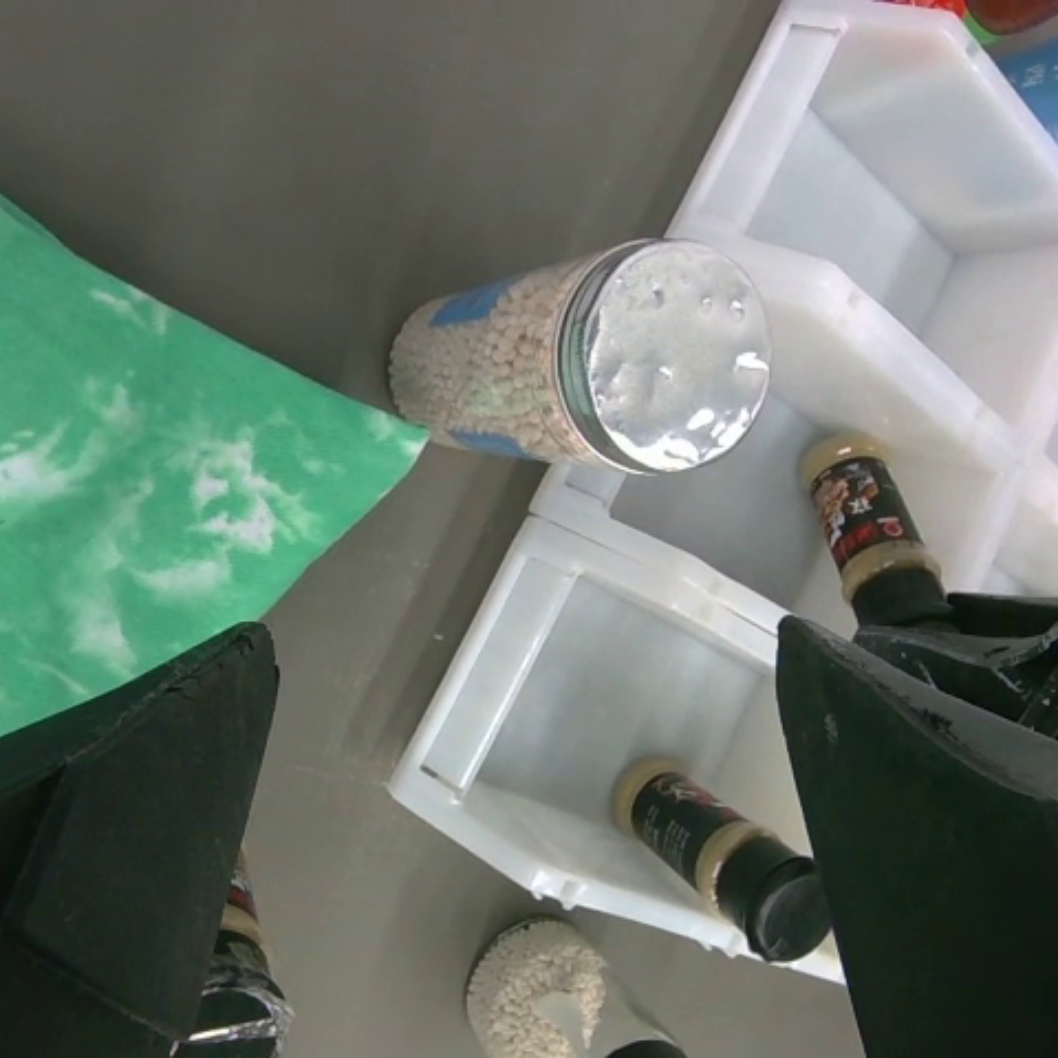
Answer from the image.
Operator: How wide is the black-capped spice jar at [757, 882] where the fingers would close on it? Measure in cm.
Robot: around 3.5 centimeters
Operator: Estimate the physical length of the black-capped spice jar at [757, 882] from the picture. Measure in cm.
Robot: around 10.9 centimeters
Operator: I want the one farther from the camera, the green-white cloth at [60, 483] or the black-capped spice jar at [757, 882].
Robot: the black-capped spice jar
